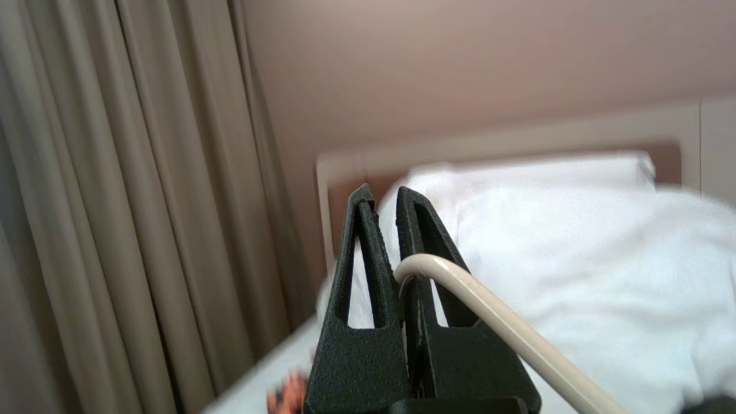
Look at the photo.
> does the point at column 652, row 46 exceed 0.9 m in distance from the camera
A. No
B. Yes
B
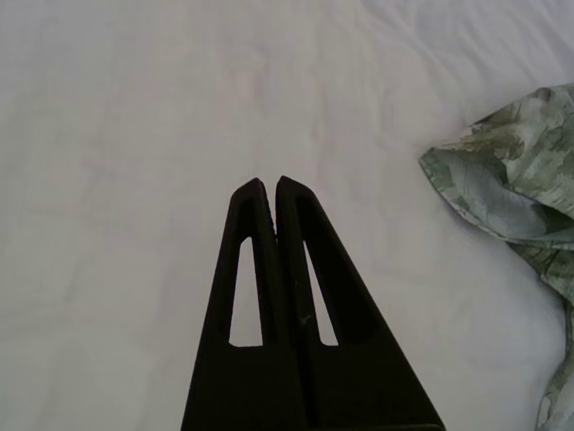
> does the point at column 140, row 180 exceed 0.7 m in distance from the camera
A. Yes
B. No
B
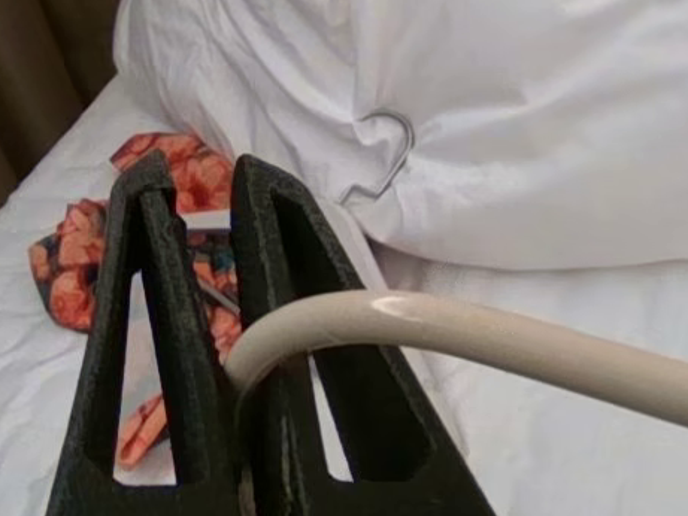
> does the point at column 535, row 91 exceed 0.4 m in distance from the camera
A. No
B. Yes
B
